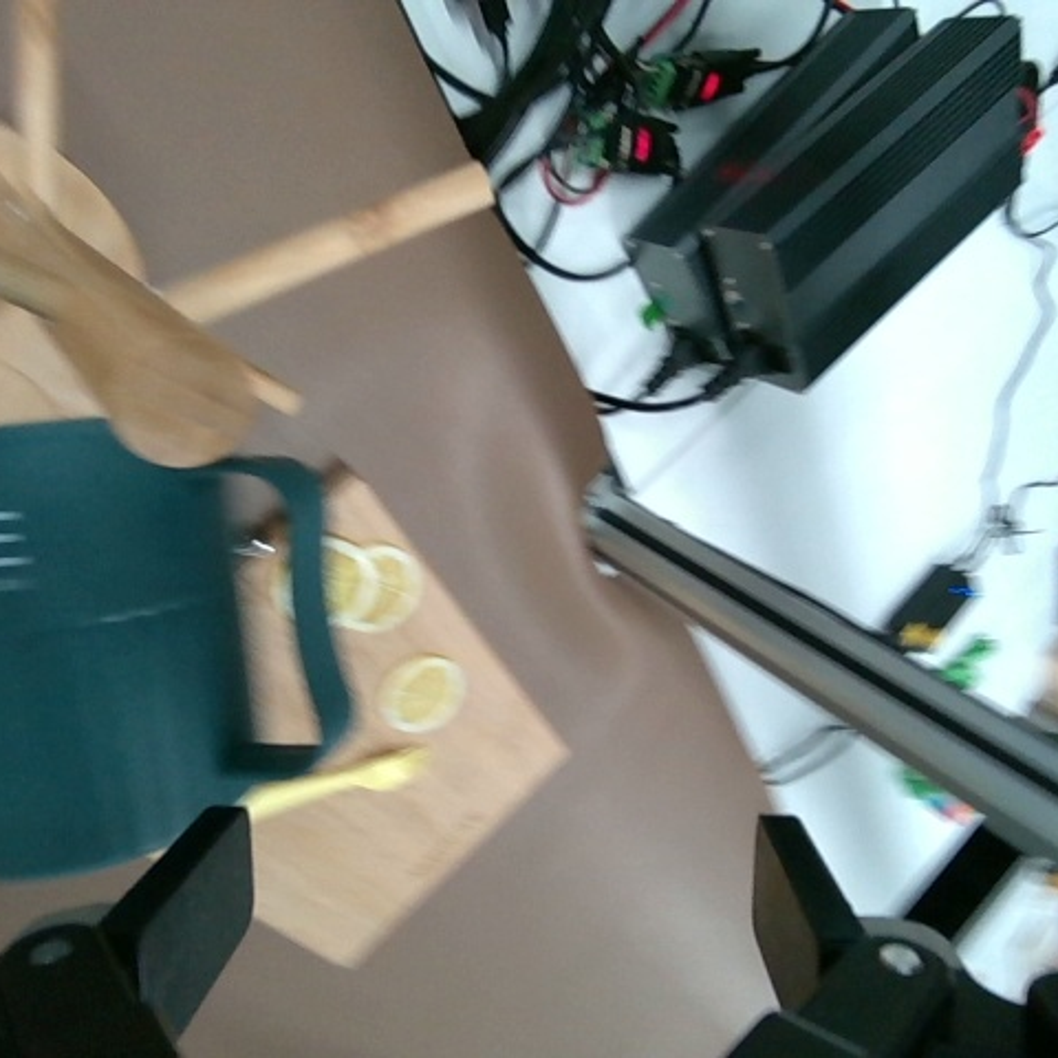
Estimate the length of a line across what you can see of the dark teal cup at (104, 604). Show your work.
Actual span: about 8.9 cm
Edge pixels: (80, 422), (137, 853)
Span in pixels = sqrt((137 - 80)^2 + (853 - 422)^2) = 435 px
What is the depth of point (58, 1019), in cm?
8.8
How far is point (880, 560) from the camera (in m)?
0.953
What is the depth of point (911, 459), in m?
0.905
